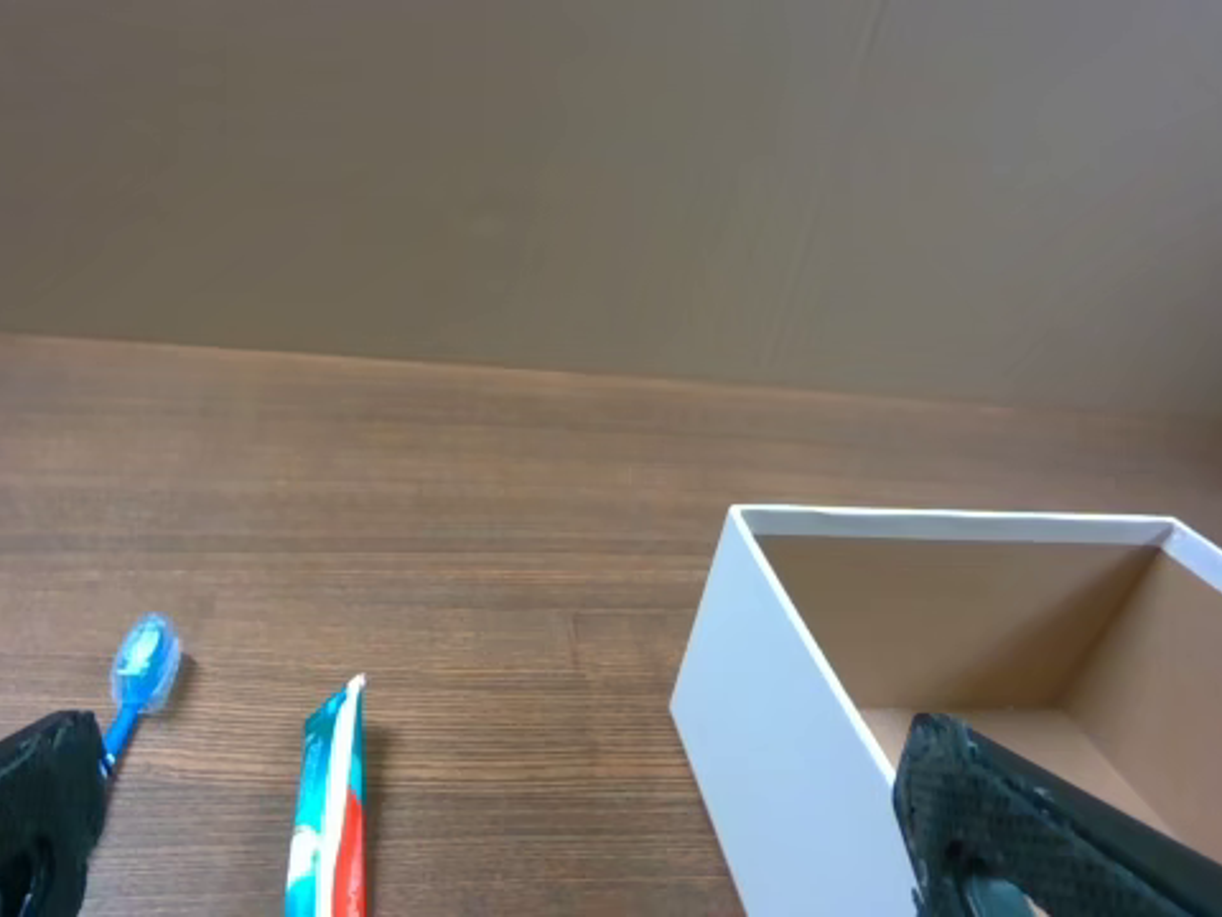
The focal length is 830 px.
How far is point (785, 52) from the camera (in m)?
0.53
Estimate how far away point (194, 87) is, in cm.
51.6
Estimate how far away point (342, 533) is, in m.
0.42
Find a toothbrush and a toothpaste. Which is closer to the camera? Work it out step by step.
Toothbrush: pixel (151, 648), depth: about 31.0 cm
Toothpaste: pixel (337, 831), depth: about 25.3 cm
Depths: 25.3 < 31.0
Closer: toothpaste
